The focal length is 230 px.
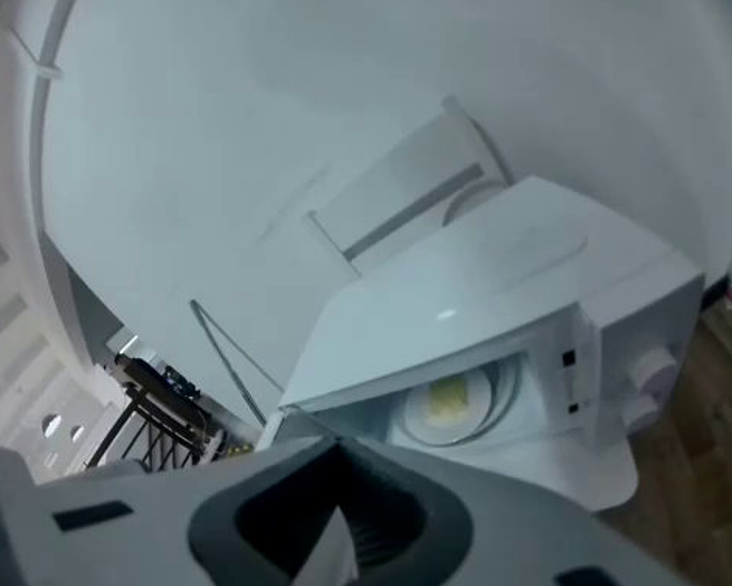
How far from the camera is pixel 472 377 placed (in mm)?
367

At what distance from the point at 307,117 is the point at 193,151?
0.30m

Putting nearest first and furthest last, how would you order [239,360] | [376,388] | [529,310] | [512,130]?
[529,310] < [376,388] < [512,130] < [239,360]

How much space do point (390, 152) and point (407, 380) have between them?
0.36m

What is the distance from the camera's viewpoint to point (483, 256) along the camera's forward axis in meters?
0.25

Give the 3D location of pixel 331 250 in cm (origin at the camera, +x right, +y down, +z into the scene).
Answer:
(-7.5, -9.3, 50.3)

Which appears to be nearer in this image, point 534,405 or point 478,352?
point 478,352

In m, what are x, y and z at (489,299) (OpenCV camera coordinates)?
(0.106, 0.005, 0.192)

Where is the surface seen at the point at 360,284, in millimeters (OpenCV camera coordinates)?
(-10, -16, 446)

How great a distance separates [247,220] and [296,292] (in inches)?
8.53

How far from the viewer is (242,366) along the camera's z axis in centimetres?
83.1

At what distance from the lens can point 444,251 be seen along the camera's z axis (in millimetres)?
318

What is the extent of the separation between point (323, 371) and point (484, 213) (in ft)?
1.04

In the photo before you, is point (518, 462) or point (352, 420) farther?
point (352, 420)

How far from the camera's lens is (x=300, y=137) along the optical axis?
1.300ft

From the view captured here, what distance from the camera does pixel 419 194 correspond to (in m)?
0.40

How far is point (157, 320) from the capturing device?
0.81 m

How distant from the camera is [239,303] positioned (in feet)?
2.14

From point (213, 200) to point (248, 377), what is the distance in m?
0.71

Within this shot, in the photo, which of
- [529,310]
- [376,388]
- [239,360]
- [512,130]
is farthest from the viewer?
[239,360]

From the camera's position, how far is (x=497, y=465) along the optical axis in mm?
269

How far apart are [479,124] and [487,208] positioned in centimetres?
15.0

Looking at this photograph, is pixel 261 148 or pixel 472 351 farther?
pixel 261 148
